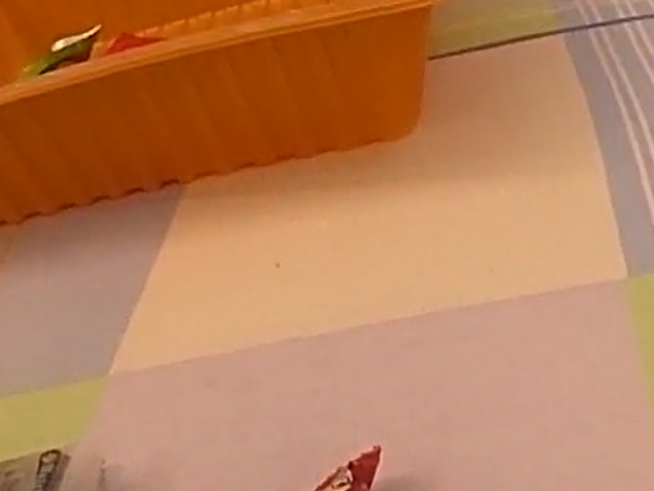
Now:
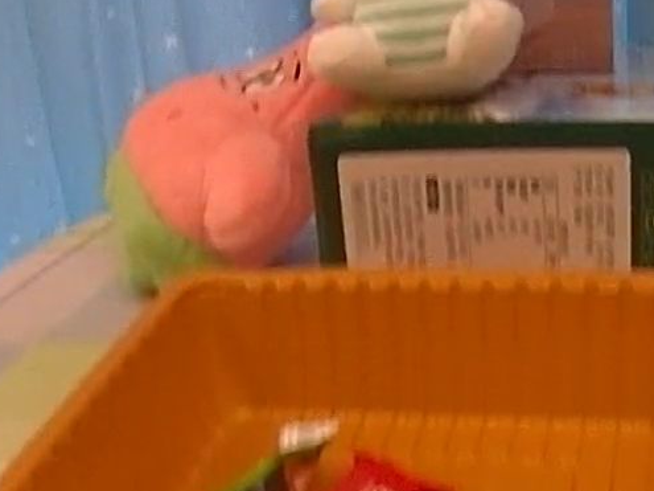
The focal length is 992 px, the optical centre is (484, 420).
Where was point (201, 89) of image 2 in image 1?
out of view
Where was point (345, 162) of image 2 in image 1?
out of view
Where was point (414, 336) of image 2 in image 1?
out of view
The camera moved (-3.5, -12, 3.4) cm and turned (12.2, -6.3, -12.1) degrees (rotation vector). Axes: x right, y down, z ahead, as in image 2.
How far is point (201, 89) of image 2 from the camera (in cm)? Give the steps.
Match in image 1: out of view, so can't triangulate
Depth by eye ≈ 61.4 cm
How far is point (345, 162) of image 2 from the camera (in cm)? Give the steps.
Match in image 1: out of view, so can't triangulate
Depth by eye ≈ 50.5 cm
